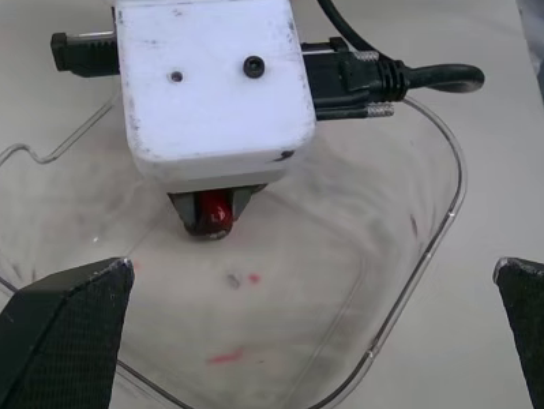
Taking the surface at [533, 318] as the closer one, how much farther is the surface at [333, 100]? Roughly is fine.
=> Just about 70 mm.
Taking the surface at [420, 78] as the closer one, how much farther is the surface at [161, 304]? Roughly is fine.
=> Just about 67 mm.
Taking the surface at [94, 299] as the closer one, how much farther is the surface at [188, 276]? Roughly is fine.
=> Just about 172 mm.
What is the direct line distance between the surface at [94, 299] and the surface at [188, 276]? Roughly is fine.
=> About 173 mm apart.
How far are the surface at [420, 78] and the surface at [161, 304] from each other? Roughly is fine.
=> 148 mm or so.
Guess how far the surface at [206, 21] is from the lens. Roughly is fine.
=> Close to 144 mm.
